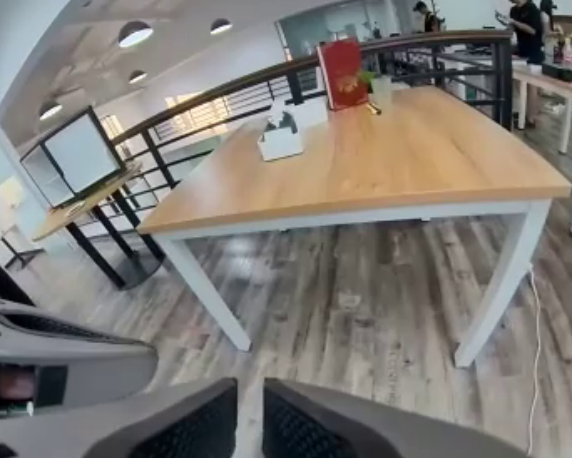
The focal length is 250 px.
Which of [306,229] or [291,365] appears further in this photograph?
[306,229]

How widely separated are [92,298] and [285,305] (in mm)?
1763

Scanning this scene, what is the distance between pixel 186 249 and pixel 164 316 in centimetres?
89.9

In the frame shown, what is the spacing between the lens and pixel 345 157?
2.025 ft

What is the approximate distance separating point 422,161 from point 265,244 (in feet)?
4.197

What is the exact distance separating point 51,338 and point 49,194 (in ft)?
6.945

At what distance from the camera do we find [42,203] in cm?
247.0

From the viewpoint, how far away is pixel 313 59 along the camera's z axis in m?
1.369

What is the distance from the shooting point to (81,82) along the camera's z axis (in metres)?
4.141

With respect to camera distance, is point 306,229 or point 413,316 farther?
point 306,229

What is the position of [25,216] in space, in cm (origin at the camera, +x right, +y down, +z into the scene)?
(-382.3, -31.1, 264.6)

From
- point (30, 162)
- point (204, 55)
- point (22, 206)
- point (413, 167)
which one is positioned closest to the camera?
point (413, 167)

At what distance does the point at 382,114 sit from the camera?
85.0 centimetres

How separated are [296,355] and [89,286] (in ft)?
6.989

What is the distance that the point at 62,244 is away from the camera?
287.2 centimetres

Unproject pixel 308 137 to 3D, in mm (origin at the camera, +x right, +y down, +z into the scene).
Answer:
(77, -300, 825)

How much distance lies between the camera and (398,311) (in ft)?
3.477

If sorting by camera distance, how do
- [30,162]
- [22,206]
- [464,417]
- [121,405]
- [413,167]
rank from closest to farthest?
[121,405] → [413,167] → [464,417] → [30,162] → [22,206]

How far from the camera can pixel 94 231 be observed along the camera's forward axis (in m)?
2.854

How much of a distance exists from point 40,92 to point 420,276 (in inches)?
254.66

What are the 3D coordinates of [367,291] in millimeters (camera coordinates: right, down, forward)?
(399, 298, 1193)

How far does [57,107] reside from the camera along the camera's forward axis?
373.8 cm

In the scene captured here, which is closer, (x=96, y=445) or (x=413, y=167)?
(x=96, y=445)
